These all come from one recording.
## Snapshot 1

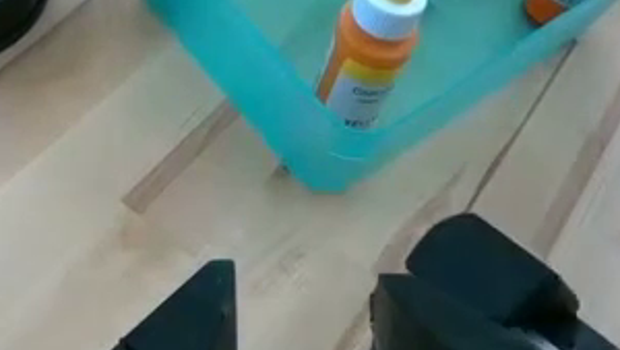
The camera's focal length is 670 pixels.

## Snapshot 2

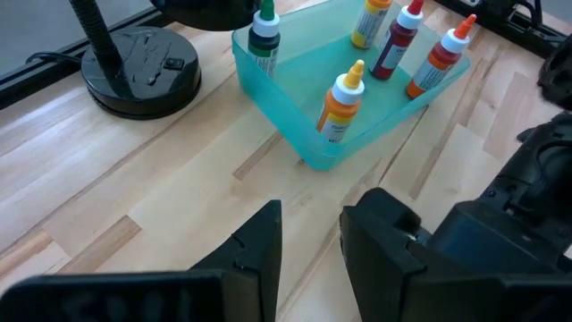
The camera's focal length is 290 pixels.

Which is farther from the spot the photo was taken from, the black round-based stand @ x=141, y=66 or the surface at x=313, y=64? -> surface at x=313, y=64
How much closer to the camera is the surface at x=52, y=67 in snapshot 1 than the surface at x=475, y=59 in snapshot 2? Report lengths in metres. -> 0.158
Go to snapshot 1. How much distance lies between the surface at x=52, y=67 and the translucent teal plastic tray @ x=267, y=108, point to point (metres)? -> 0.113
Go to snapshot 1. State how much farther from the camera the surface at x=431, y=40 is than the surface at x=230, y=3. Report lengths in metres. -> 0.109
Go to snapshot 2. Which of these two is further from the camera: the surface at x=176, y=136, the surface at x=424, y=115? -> surface at x=424, y=115
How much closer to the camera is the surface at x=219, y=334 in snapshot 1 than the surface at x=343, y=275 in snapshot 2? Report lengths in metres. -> 0.194
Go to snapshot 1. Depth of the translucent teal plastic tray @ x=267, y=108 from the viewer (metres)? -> 0.312
